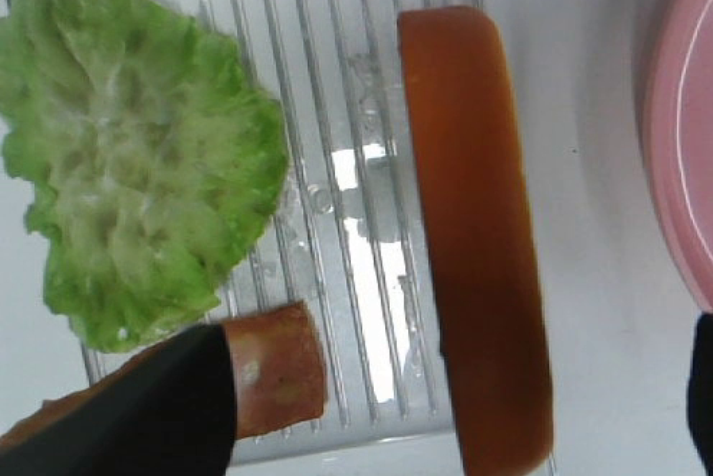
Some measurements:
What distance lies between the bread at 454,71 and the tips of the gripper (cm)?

5.1 cm

